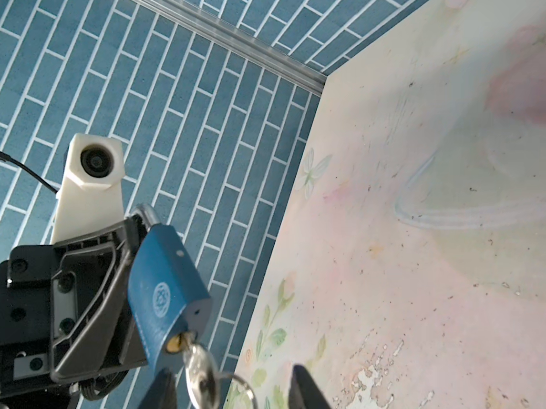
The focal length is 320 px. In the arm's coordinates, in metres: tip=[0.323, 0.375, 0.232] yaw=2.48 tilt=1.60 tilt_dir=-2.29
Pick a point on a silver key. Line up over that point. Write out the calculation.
Silver key: pixel (200, 372)
Where the gripper would land: right of the picture
Gap right in the picture ≈ -0.003 m
Gap up in the picture ≈ 0.004 m
Picture right, in the arm's axes = (cos(yaw), sin(yaw)) = (cos(2.48), sin(2.48)) = (-0.789, 0.614)
Picture up, in the arm's axes = (-sin(yaw), cos(yaw)) = (-0.614, -0.789)
Move = gap right × picture right + gap up × picture up = -0.003 × (-0.789, 0.614) + 0.004 × (-0.614, -0.789) = (0.000, -0.005) m
New position = tip + move = (0.323, 0.375) + (0.000, -0.005) = (0.323, 0.370) m
Distance to move = √(0.000² + (-0.005)²) = 0.005 m
Lined up before moving (within 0.02 m)? 0.005 < 0.02, so yes
